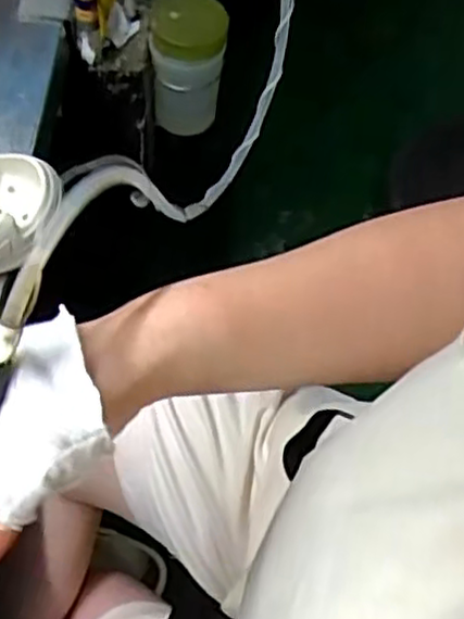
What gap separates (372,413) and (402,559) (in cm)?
7.4

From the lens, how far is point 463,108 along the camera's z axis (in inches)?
60.74

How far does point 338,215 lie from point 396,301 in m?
1.221

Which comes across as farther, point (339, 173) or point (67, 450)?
point (339, 173)

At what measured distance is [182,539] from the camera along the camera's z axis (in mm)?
577

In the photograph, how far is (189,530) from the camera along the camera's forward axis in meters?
0.573

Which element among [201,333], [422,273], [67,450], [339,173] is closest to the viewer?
[67,450]

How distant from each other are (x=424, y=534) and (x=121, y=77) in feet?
2.028

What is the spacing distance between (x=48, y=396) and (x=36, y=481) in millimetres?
28

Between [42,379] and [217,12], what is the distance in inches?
23.07

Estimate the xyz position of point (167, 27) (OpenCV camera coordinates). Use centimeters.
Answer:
(-6.1, -26.5, 72.3)

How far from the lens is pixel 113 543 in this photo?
806 millimetres

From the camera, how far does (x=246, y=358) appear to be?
0.319 m

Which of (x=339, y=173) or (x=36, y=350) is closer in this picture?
(x=36, y=350)

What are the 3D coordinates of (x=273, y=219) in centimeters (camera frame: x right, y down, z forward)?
(7.4, -16.4, 142.4)

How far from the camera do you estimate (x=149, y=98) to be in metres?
0.789

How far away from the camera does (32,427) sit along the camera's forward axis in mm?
252

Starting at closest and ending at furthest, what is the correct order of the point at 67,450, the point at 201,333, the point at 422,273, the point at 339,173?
the point at 67,450 → the point at 201,333 → the point at 422,273 → the point at 339,173

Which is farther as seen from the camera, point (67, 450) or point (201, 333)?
point (201, 333)

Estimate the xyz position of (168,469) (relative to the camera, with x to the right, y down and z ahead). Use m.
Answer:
(-0.047, 0.118, 0.569)

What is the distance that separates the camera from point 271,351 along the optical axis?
32.2cm

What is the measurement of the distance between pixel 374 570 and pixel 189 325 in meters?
0.110

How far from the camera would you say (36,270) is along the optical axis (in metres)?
0.257
